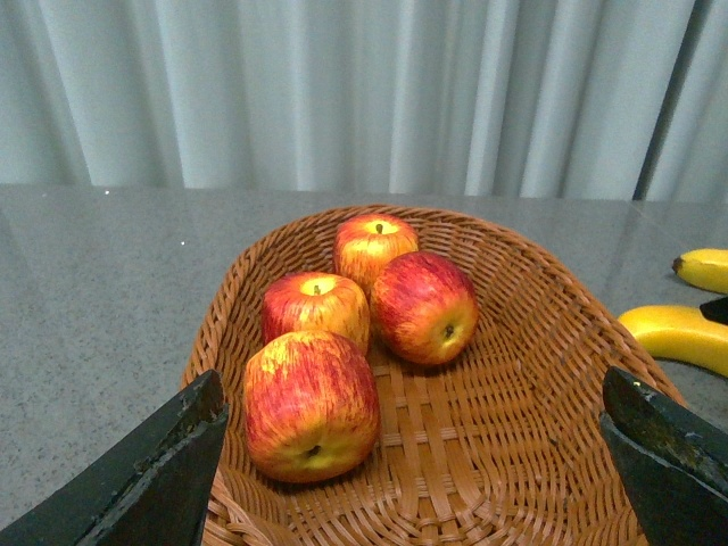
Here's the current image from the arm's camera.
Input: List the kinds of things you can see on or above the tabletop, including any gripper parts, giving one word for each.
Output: Apples, basket, bananas, gripper
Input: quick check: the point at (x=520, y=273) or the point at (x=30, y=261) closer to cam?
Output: The point at (x=520, y=273).
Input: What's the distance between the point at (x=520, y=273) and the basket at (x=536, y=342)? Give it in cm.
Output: 6.2 centimeters.
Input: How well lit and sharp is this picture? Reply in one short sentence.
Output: The scene is evenly lit and mostly clear.
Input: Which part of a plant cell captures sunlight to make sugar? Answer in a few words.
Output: The chloroplast
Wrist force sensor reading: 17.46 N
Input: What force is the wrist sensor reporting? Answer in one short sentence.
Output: The wrist sensor is reporting a force of 17.46 N.
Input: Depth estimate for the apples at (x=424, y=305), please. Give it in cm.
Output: 27.7 centimeters.
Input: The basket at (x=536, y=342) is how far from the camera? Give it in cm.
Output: 30.9 centimeters.
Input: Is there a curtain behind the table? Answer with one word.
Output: Yes
